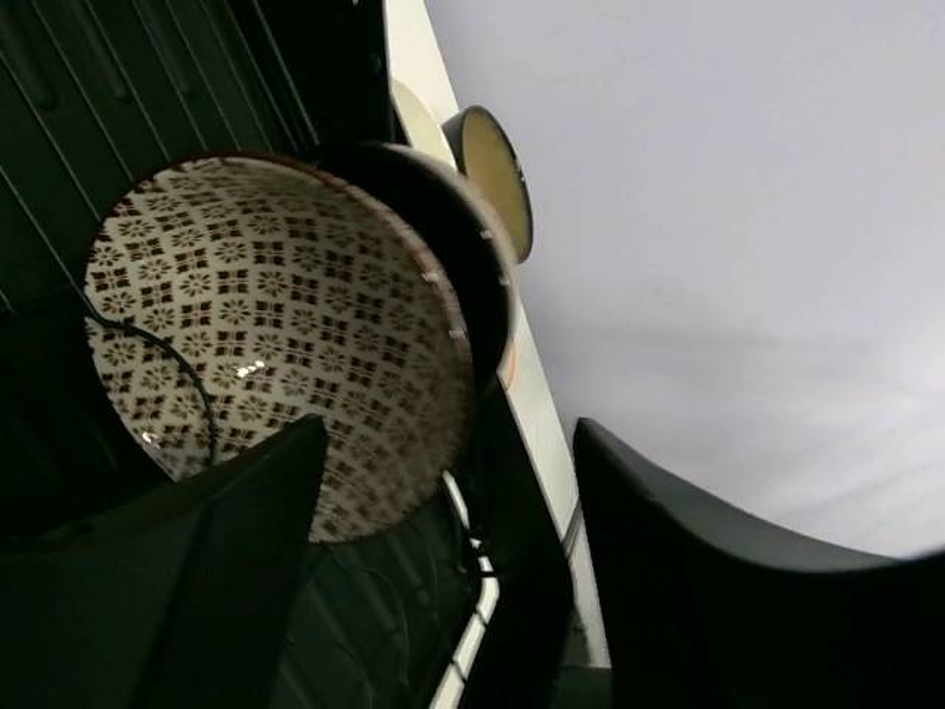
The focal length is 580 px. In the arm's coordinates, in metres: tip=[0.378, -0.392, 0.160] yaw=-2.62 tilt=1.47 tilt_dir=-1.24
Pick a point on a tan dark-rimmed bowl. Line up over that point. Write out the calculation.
Tan dark-rimmed bowl: at (303, 299)
Where the gripper would land: (152, 481)
Offset right in the picture ~ 0.000 m
Offset up in the picture ~ 0.059 m
Picture right, in the arm's axes = (cos(yaw), sin(yaw)) = (cos(-2.62), sin(-2.62)) = (-0.867, -0.498)
Picture up, in the arm's axes = (-sin(yaw), cos(yaw)) = (0.498, -0.867)
Move = offset right * picture right + offset up * picture up = 0.000 * (-0.867, -0.498) + 0.059 * (0.498, -0.867) = (0.029, -0.051) m
New position = tip + move = (0.378, -0.392) + (0.029, -0.051) = (0.407, -0.443) m
Length of the move = sqrt(0.029**2 + (-0.051)**2) = 0.059 m
Lined up already (within 0.02 m)? 0.059 >= 0.02, so no
